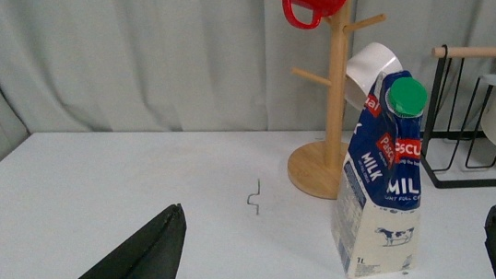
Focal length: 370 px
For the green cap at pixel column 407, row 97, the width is 3.0 cm.
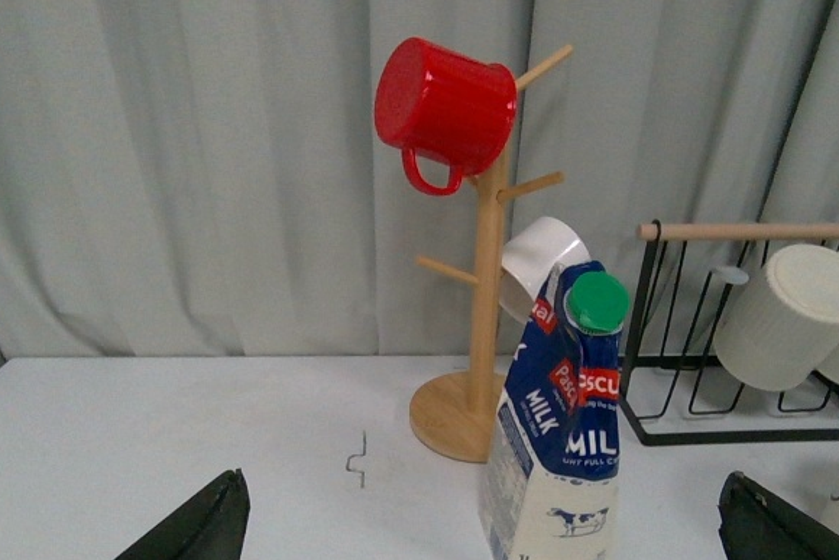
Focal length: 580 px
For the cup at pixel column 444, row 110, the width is 9.0 cm.
